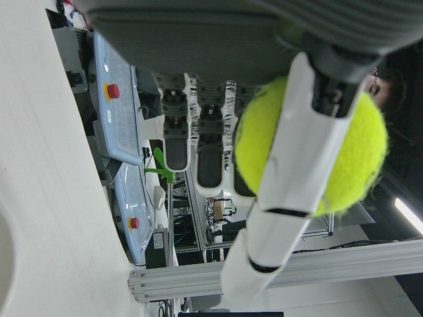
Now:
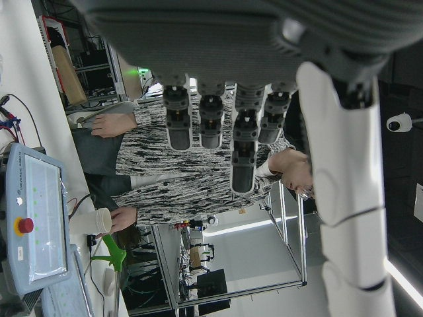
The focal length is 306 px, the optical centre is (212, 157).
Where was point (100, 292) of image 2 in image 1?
[151, 203]
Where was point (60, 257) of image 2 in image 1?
[133, 141]
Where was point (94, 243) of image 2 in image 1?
[148, 155]
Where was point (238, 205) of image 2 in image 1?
hidden
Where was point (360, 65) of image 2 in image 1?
on the gripper
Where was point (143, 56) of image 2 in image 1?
on the gripper
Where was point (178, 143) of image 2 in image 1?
moved
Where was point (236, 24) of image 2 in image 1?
on the gripper
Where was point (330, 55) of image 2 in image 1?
on the gripper
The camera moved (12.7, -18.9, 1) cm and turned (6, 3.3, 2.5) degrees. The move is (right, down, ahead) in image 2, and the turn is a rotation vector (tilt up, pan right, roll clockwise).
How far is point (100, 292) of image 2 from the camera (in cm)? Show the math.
Same point in image 1: (151, 203)
Lens distortion: small
Without the rotation = (151, 203) rotated by (-6, -3.3, -2.5) degrees = (134, 240)
Disparity in y = 240 - 292 = -52 px
Pixels from centre = 240 - 157 = 83 px
Depth = (focal length * move down - pixels from centre * move ahead) / disparity = (306 * (-18.9) - 83 * 1) / (-52) = (-5783.4 - 83) / (-52) = -5866.4 / (-52) = 112.8 cm
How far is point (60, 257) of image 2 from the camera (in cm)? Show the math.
Same point in image 1: (133, 141)
Lens distortion: small
Without the rotation = (133, 141) rotated by (-6, -3.3, -2.5) degrees = (114, 177)
Disparity in y = 177 - 257 = -80 px
Pixels from centre = 177 - 157 = 20 px
Depth = (focal length * move down - pixels from centre * move ahead) / disparity = (306 * (-18.9) - 20 * 1) / (-80) = (-5783.4 - 20) / (-80) = -5803.4 / (-80) = 72.5 cm
